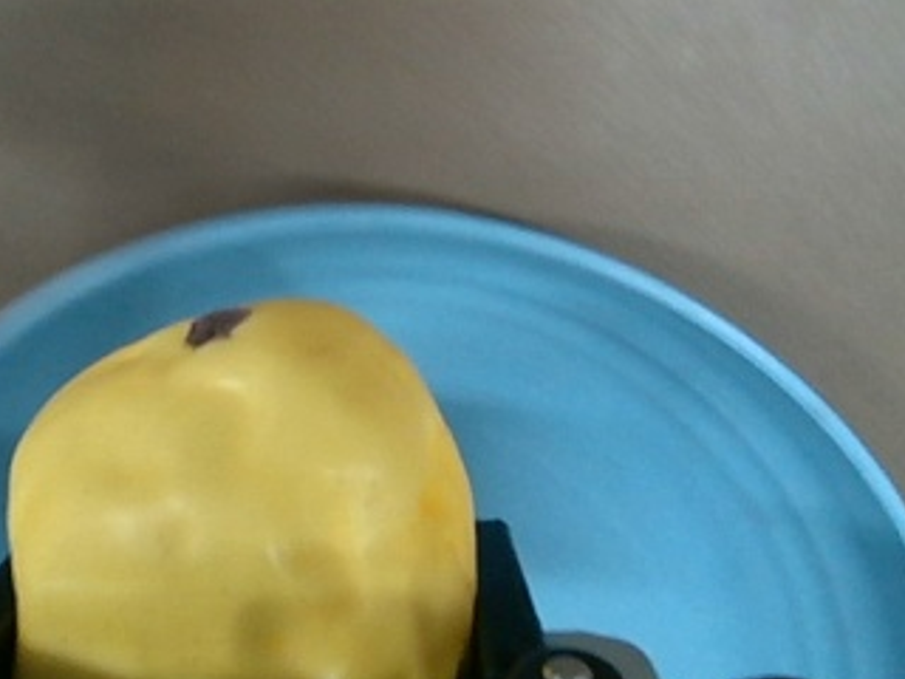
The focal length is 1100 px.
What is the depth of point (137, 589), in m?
0.114
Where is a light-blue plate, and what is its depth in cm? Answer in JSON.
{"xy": [697, 507], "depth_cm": 18.3}
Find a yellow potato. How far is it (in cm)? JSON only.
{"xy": [244, 493], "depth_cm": 11.4}
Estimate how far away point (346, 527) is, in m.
0.114
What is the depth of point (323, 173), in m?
0.189
